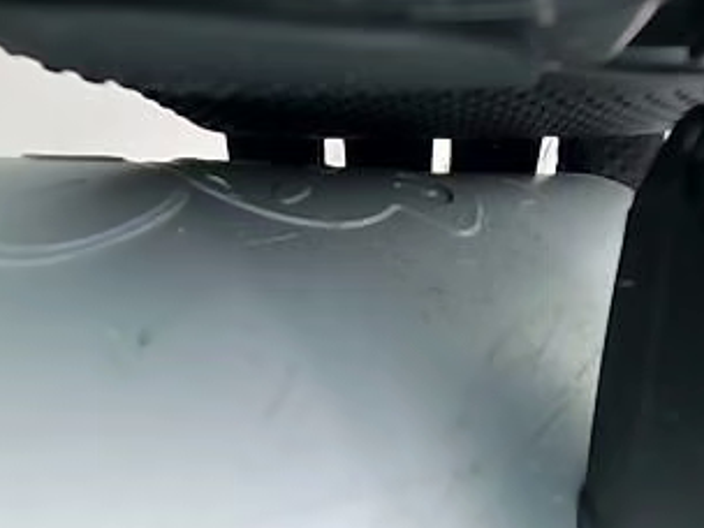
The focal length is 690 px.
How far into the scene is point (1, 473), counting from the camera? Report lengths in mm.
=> 67
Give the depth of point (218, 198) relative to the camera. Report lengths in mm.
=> 86
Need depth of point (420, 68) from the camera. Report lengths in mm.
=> 62
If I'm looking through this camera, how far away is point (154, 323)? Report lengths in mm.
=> 75
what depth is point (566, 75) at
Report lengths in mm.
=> 65
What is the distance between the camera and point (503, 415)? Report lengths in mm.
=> 77
